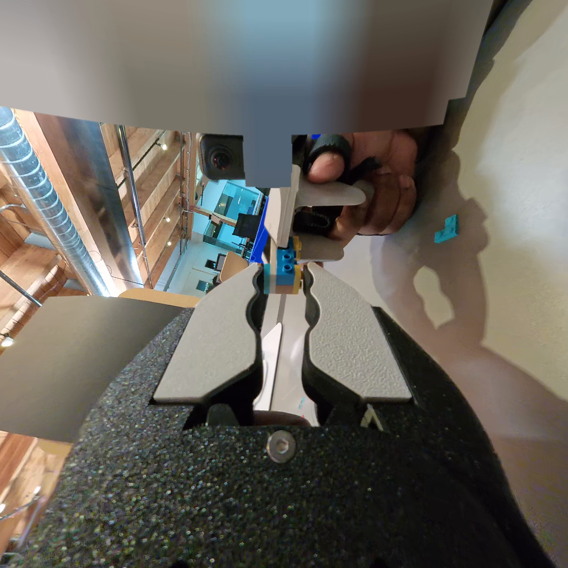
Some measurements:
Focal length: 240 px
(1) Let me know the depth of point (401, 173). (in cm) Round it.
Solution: ~20 cm
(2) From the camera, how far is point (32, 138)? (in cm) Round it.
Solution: ~212 cm
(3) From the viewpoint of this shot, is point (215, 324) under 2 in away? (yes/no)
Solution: no
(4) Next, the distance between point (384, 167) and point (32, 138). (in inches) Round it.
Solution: ~128 in
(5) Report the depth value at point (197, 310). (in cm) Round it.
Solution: ~9 cm
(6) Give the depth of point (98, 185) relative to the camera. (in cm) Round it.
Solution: ~263 cm
